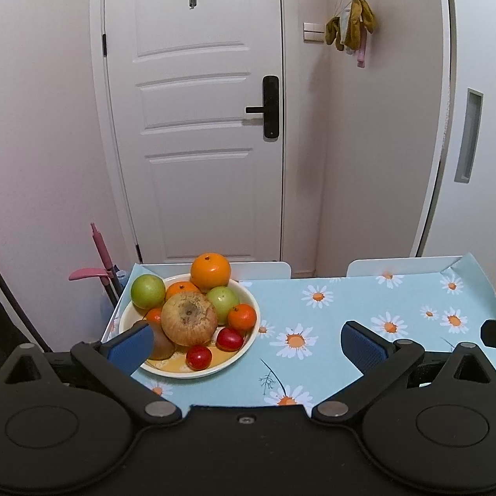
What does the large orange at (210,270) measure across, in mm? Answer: About 60 mm.
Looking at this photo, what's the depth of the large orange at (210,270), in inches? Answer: About 16.4 in.
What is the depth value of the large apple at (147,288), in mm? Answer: About 390 mm.
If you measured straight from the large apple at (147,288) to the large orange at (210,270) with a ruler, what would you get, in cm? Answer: About 9.4 cm.
